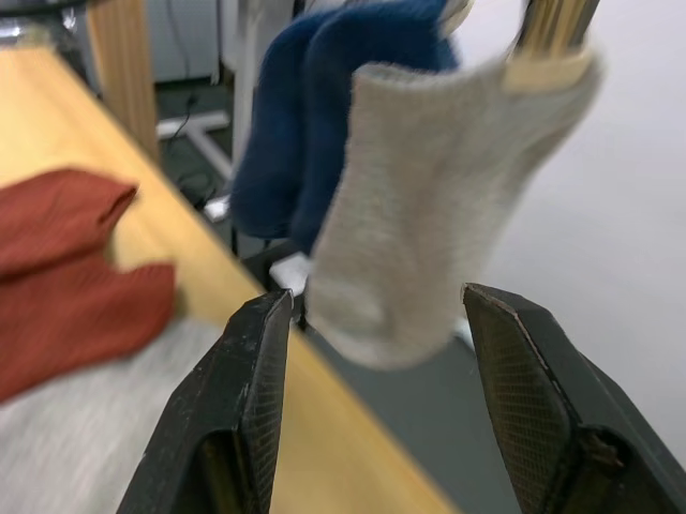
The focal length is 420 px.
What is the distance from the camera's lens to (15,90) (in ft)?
1.31

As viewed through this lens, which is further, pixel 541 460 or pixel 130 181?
pixel 130 181

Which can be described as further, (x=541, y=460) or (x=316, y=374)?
(x=316, y=374)

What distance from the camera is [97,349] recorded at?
220 millimetres

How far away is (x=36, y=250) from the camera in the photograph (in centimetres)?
25.1

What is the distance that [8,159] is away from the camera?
1.079 ft

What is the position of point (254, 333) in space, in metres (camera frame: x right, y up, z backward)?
(-0.016, -0.014, -0.075)

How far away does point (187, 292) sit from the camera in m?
0.26

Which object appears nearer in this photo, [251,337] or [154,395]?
[251,337]

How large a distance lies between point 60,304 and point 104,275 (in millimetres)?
28

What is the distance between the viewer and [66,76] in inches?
17.08

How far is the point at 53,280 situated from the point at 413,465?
228 millimetres

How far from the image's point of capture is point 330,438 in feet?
0.71

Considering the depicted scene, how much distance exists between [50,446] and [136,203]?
0.18 metres

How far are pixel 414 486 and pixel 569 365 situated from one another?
0.568ft

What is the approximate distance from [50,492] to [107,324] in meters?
0.08

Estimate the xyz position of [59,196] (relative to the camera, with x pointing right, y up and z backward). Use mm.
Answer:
(-195, 41, -285)

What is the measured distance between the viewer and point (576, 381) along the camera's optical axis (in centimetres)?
6.3

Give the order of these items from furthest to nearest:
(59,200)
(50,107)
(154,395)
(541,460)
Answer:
(50,107)
(59,200)
(154,395)
(541,460)

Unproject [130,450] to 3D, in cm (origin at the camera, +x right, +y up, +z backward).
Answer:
(-9.7, -8.9, -18.9)

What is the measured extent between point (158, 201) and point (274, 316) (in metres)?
0.27

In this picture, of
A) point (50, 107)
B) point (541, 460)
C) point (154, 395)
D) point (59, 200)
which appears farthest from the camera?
point (50, 107)

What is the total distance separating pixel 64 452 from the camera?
7.23 inches
